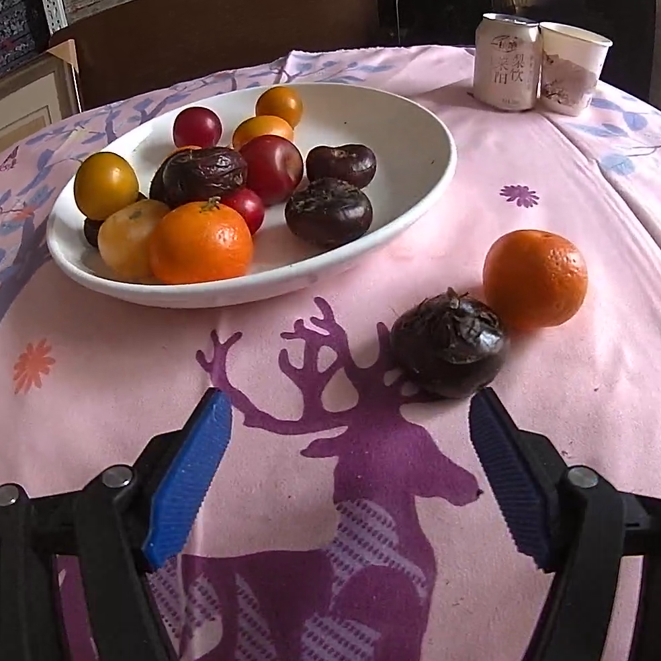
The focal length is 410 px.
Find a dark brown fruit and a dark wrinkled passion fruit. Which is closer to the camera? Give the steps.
Dark brown fruit: pixel (353, 162), depth ~ 22.8 cm
Dark wrinkled passion fruit: pixel (449, 344), depth ~ 13.9 cm
Depths: 13.9 < 22.8
Closer: dark wrinkled passion fruit
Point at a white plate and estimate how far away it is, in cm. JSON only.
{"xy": [412, 144], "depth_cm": 26.0}
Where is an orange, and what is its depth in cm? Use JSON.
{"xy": [535, 281], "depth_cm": 14.7}
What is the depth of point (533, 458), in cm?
7.6
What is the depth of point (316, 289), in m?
0.193
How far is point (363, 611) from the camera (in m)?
0.098
